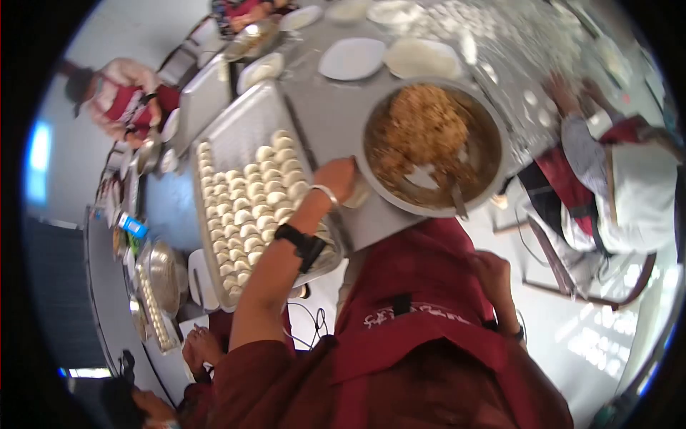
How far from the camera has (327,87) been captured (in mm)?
521

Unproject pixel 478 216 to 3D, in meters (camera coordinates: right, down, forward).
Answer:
(0.604, 0.008, 0.997)

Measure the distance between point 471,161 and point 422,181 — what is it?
115mm

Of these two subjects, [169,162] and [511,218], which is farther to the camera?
[511,218]

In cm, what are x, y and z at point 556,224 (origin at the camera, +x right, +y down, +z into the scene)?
(55.8, 2.8, 43.4)

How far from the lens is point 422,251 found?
49.1 centimetres

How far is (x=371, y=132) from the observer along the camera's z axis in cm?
41.2

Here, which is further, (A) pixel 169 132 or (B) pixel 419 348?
(A) pixel 169 132

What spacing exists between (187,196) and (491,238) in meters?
1.370

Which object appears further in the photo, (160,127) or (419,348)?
(160,127)

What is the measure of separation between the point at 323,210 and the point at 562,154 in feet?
2.119

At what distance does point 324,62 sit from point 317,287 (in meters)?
1.054

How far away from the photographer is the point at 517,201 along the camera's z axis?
1.947 feet

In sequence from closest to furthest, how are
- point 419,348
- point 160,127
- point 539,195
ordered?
1. point 419,348
2. point 539,195
3. point 160,127

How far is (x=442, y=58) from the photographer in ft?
1.443

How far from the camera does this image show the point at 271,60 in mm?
578

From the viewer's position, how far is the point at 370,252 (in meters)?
0.534

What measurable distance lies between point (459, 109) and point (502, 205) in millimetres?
702

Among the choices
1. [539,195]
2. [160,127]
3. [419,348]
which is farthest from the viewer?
[160,127]

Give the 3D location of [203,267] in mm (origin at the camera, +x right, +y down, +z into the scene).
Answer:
(-463, 158, 526)

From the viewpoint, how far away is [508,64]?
1.381 feet

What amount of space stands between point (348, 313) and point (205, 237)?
1.491ft

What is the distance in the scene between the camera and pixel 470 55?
382 millimetres
